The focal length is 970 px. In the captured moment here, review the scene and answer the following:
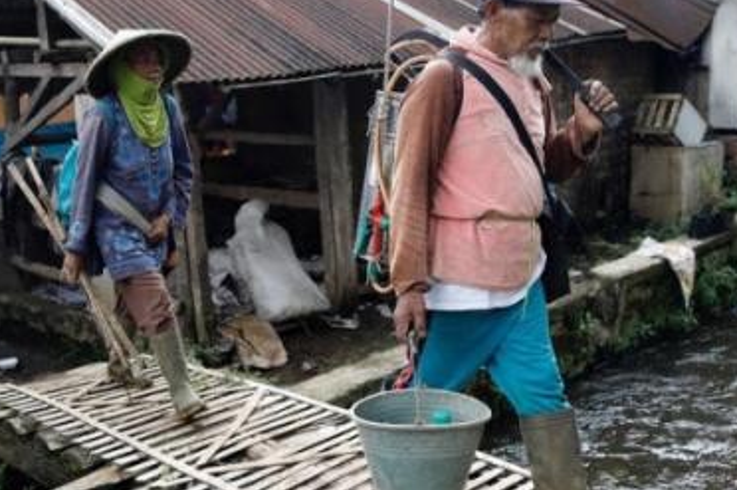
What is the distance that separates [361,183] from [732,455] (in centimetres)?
428

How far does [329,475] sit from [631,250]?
7153mm

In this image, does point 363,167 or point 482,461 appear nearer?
point 482,461

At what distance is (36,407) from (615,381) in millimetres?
5363

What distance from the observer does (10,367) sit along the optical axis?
26.6ft

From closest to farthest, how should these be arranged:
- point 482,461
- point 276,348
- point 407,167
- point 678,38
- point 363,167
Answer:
point 407,167, point 482,461, point 276,348, point 363,167, point 678,38

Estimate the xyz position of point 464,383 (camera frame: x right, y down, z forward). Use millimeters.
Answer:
(378, 545, 3772)

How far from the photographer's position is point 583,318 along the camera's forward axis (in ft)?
30.0

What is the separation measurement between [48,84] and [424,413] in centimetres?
557

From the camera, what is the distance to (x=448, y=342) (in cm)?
366

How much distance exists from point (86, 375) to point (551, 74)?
664 cm

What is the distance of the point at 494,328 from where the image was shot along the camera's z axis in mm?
3582

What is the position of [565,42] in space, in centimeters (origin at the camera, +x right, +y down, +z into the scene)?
(212, -216, 1044)

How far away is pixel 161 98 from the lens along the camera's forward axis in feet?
17.6

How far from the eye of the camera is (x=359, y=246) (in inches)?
168

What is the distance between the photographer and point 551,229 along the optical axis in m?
3.67

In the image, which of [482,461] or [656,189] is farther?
[656,189]

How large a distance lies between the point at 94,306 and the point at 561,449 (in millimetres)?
3456

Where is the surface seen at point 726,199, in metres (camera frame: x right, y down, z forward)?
(4.52, -0.57, 12.12)

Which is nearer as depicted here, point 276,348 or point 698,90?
point 276,348

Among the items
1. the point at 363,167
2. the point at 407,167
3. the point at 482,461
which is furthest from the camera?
the point at 363,167

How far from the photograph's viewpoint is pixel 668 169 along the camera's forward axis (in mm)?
11807

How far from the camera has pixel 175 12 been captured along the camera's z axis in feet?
25.0
